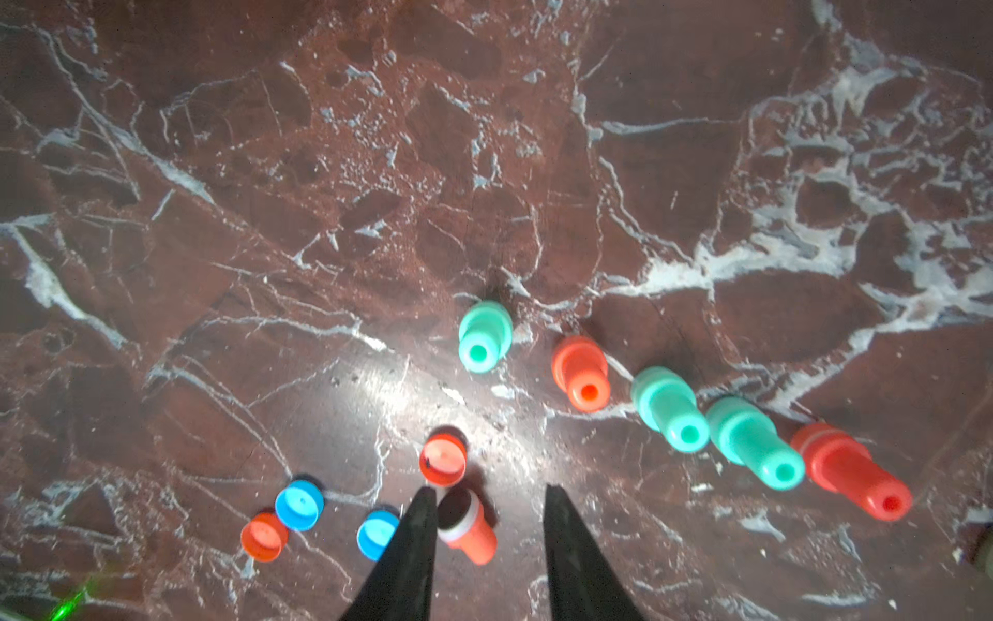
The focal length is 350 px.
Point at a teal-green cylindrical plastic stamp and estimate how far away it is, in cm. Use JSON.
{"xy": [663, 395], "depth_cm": 16.0}
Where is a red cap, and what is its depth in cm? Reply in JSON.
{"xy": [577, 358], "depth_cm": 15.8}
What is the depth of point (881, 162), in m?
0.154
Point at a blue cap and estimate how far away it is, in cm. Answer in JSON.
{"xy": [298, 501], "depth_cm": 21.4}
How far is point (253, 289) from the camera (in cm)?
19.3
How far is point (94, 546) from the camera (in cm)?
24.0
